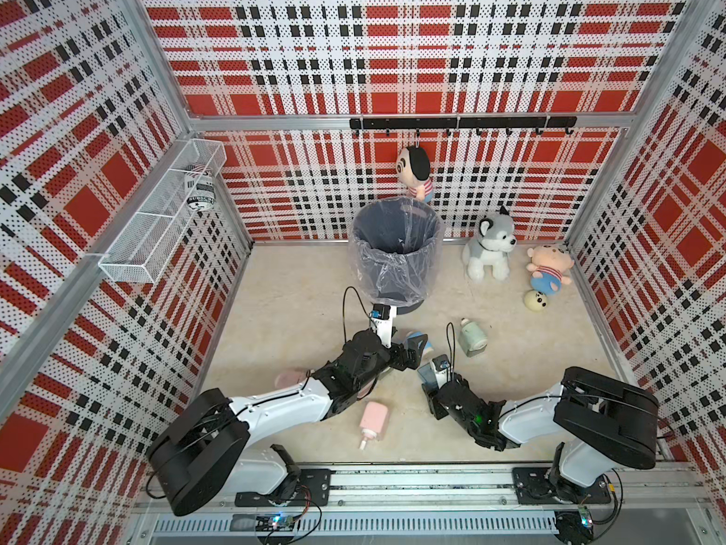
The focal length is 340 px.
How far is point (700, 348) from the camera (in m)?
0.76
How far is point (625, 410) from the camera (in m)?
0.47
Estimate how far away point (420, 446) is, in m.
0.81
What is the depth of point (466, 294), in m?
1.10
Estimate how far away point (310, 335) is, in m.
1.01
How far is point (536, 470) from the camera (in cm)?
76.5
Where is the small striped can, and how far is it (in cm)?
(200, 194), 77.9 cm
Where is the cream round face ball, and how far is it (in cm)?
(536, 301), 103.3 cm
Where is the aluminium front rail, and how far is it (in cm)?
(417, 506), 73.4 cm
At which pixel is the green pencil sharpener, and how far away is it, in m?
(473, 338), 0.900 m
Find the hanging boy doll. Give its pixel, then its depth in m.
(419, 182), 0.948 m
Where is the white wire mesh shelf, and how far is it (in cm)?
(181, 194), 77.1 cm
